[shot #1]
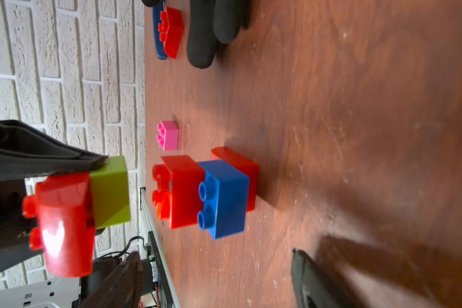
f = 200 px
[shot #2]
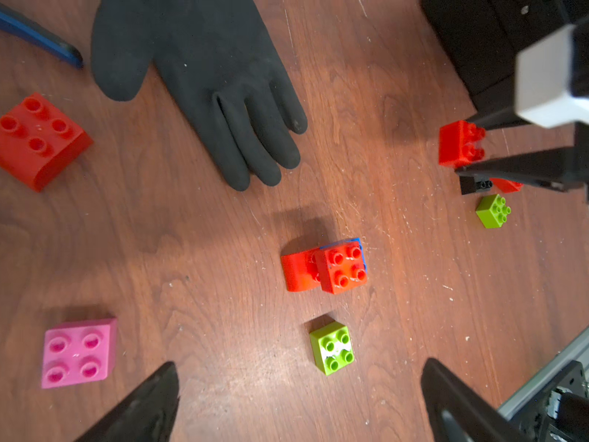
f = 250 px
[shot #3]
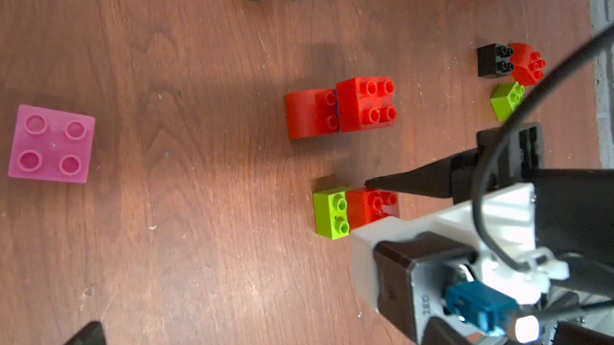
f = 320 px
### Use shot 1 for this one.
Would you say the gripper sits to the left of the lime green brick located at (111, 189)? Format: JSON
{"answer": false}

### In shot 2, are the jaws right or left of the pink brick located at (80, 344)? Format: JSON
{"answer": "right"}

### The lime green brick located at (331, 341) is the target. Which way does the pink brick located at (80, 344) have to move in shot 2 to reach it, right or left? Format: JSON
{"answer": "right"}

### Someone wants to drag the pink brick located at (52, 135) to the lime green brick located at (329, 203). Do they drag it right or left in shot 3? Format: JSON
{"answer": "right"}

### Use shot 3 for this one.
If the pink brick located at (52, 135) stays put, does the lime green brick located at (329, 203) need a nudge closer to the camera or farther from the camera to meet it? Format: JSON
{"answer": "closer"}

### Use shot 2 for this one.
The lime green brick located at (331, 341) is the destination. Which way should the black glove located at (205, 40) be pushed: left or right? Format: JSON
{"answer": "right"}

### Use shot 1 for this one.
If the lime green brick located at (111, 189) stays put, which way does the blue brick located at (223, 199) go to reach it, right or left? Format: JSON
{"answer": "left"}

